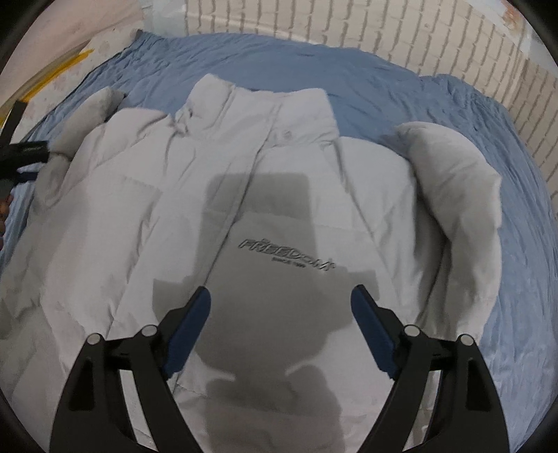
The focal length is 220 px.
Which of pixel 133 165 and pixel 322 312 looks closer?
pixel 322 312

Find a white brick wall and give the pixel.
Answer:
[400,38]

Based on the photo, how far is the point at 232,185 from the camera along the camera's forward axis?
0.198 metres

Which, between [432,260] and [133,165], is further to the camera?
[133,165]

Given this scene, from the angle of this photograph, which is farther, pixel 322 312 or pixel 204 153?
pixel 204 153

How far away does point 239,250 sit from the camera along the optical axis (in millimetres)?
163

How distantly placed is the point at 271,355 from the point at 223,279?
0.063m

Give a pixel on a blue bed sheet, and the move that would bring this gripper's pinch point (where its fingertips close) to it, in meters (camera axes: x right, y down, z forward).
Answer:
(366,83), offset (0.238, -0.445, 0.337)

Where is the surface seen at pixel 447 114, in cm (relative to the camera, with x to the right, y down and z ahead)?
(54.9, -38.1, 47.4)

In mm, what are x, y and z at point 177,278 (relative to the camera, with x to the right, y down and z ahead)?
(-76, 36, 144)

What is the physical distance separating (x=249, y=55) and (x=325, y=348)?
29.43 inches

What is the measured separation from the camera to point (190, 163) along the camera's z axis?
20.7 centimetres

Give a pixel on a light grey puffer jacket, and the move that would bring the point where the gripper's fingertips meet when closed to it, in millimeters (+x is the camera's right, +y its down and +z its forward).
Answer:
(216, 194), offset (-60, -68, 61)

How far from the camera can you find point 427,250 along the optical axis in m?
0.165

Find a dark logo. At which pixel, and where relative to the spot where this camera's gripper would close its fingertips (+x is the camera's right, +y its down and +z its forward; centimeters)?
(286, 252), offset (0.3, -1.8, 4.0)

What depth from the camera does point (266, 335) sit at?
0.429ft

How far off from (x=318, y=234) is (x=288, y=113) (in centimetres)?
15.4

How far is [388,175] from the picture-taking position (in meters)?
0.218

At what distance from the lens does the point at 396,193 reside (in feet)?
0.667

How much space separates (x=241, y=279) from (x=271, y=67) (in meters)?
0.557

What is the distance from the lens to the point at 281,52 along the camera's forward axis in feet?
1.796
